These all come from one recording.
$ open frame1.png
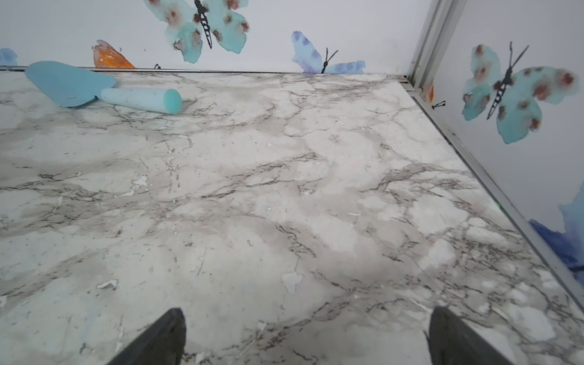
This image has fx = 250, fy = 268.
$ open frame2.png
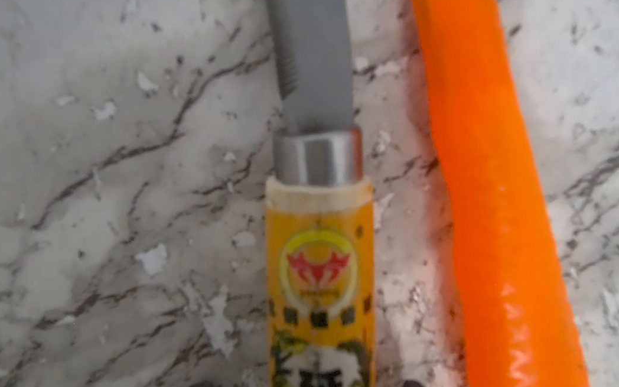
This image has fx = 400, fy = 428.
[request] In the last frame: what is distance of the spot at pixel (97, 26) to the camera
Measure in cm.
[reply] 7.6
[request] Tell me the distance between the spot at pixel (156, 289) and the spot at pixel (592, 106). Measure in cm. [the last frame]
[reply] 10.7
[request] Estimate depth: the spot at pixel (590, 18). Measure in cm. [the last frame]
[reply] 8.8
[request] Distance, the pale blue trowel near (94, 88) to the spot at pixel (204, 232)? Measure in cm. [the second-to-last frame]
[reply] 25.3
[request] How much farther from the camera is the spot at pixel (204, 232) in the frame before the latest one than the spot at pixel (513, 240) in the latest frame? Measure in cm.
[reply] 13.1
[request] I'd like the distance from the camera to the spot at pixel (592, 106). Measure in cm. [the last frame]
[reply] 9.3
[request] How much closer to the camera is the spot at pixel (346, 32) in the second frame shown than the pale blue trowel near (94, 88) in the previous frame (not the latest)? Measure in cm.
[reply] 24.8
